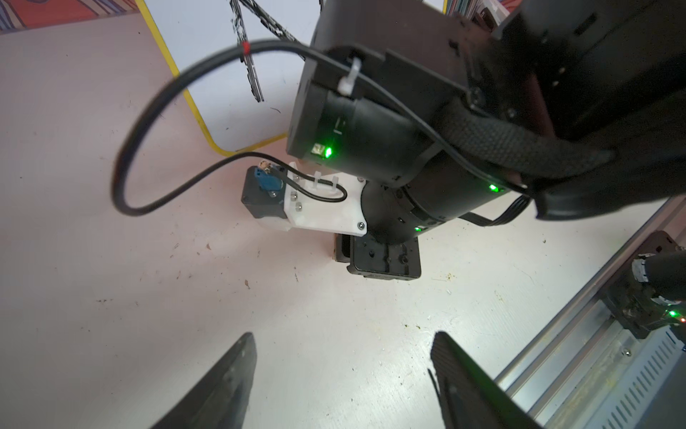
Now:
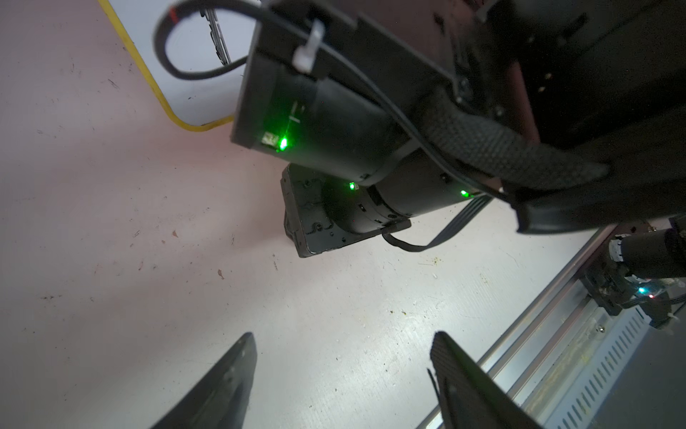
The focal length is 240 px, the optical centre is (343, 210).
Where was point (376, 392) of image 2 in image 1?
[391, 404]
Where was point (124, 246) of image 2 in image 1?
[165, 256]
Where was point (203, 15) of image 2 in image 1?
[242, 61]
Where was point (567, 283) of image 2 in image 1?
[587, 303]
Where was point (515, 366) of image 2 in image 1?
[534, 387]
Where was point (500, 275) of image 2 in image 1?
[515, 293]
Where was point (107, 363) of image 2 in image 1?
[147, 362]
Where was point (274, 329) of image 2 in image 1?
[295, 337]
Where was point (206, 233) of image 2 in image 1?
[235, 246]
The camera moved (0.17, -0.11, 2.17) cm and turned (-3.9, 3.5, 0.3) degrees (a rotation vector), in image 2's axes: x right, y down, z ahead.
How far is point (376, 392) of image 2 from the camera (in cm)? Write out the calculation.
Same point in image 1: (391, 404)
Lens distortion: small, but non-square pixels can throw off triangulation
Depth by eye ~ 25.4 cm
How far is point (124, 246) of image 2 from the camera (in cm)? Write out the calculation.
Same point in image 1: (165, 256)
Lens distortion: small
With the camera's turn undone = (165, 256) rotated by (3.9, -3.5, -0.3) degrees = (144, 242)
Parallax in x = 144 - 124 = 20 px
Pixels from centre = 144 - 343 = -199 px
Depth = (focal length * move right - pixels from centre * move ahead) / parallax = (240 * 0.17 - (-199) * 2.17) / 20 = (40.8 - (-431.83)) / 20 = 472.63 / 20 = 23.6 cm
